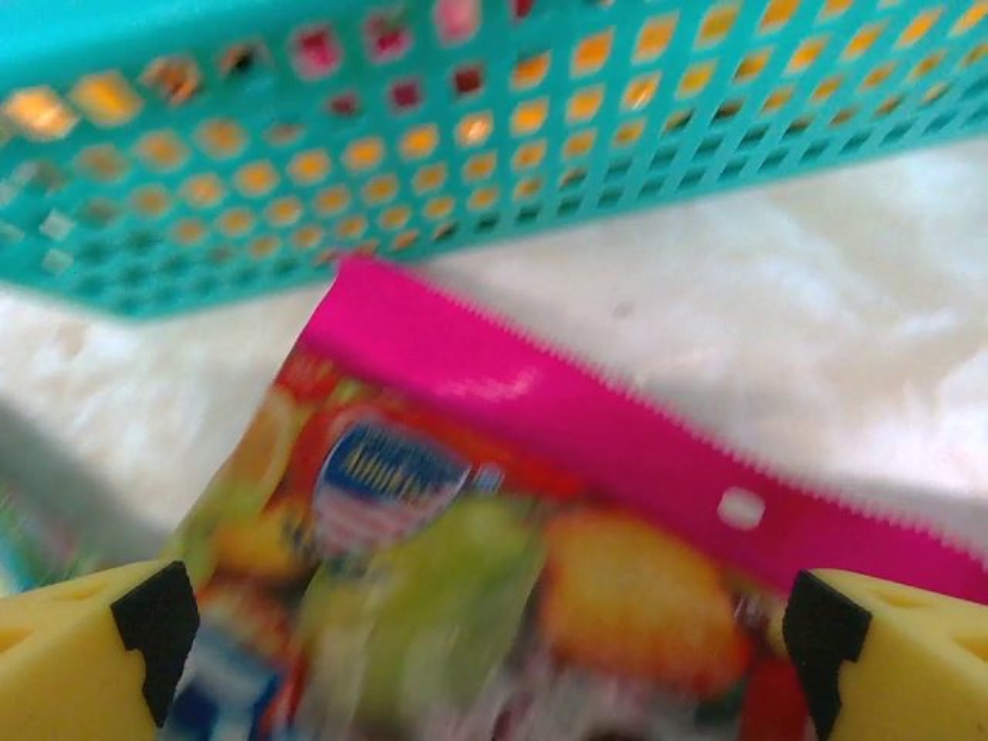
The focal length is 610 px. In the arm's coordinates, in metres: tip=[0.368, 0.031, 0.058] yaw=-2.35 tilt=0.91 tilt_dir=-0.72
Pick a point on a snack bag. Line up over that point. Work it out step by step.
Snack bag: at (510, 525)
Where the gripper would land: (492, 602)
Error right in the picture ~ 0.002 m
Error up in the picture ~ 0.013 m
Picture right, in the arm's axes = (cos(yaw), sin(yaw)) = (cos(-2.35), sin(-2.35)) = (-0.703, -0.711)
Picture up, in the arm's axes = (-sin(yaw), cos(yaw)) = (0.711, -0.703)
Move = error right * picture right + error up * picture up = 0.002 * (-0.703, -0.711) + 0.013 * (0.711, -0.703) = (0.008, -0.011) m
Target = tip + move = (0.368, 0.031) + (0.008, -0.011) = (0.376, 0.020) m
Distance to move = sqrt(0.008**2 + (-0.011)**2) = 0.014 m
Lined up before moving (within 0.02 m)? 0.014 < 0.02, so yes
